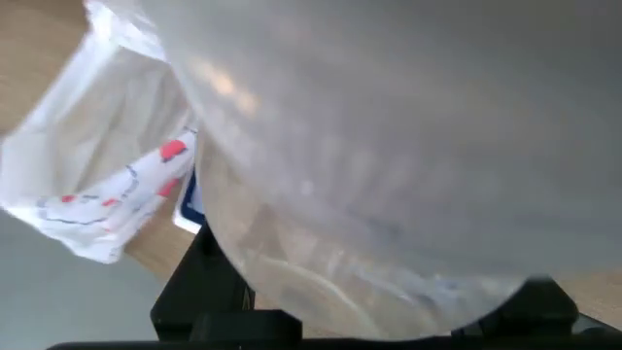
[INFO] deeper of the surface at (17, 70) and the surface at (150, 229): the surface at (17, 70)
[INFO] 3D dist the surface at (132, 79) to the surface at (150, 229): 208 millimeters
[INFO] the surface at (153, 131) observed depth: 407 millimeters
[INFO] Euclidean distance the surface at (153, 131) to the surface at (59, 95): 132 millimeters
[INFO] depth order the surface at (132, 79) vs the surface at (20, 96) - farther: the surface at (20, 96)
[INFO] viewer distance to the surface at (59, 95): 410 millimeters
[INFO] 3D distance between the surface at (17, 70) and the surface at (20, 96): 62 millimeters
